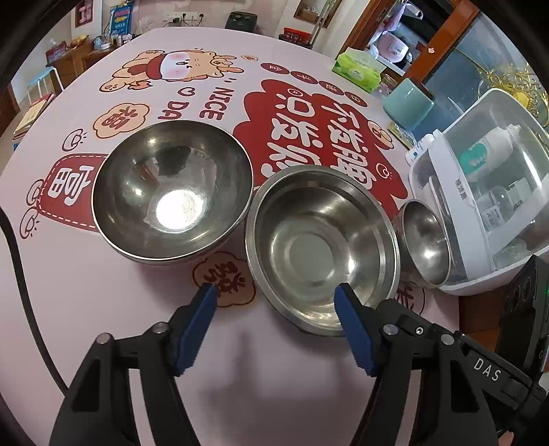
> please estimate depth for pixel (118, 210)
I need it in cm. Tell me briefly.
Roughly 12.4 centimeters from the viewpoint.
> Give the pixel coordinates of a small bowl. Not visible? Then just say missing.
(425, 243)
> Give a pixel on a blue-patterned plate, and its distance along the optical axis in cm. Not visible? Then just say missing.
missing
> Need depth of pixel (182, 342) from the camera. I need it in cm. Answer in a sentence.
The camera is 6.9 centimeters from pixel (182, 342).
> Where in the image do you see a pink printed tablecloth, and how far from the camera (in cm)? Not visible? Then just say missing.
(103, 291), 13.7 centimeters
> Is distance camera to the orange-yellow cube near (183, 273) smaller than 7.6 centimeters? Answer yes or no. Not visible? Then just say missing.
missing
